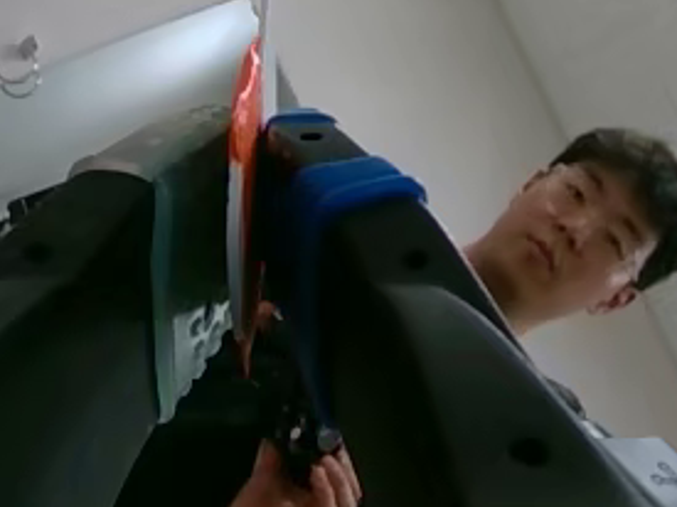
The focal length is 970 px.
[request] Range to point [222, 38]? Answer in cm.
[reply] 250.1 cm.
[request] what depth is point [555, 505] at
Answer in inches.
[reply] 2.5 in.
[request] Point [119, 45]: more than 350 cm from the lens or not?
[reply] No.
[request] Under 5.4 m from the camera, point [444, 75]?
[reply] Yes.
